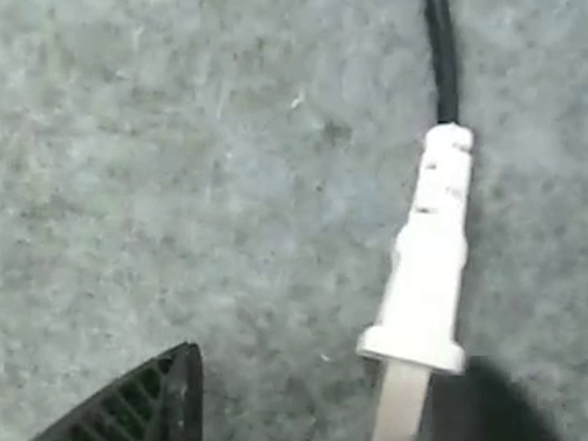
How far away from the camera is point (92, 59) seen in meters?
0.121

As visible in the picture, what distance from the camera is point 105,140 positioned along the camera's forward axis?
0.399 ft

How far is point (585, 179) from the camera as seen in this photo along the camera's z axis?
0.128 meters

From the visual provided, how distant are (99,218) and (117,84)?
0.88 inches

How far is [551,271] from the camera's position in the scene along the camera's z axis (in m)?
0.127

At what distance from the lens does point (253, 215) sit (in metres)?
0.124

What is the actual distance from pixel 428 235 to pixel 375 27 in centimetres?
3.7

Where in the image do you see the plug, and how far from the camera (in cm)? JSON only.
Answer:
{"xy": [423, 294], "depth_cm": 10.7}

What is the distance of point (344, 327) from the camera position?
0.409 ft

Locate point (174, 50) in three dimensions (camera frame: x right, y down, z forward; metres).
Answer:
(-0.020, -0.028, 0.122)

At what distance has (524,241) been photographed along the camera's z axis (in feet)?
0.417

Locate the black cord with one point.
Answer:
[433, 5]

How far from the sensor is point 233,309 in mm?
123

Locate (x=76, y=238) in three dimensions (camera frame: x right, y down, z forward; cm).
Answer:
(-3.6, 0.3, 12.1)

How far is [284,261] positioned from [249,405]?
2.5 cm
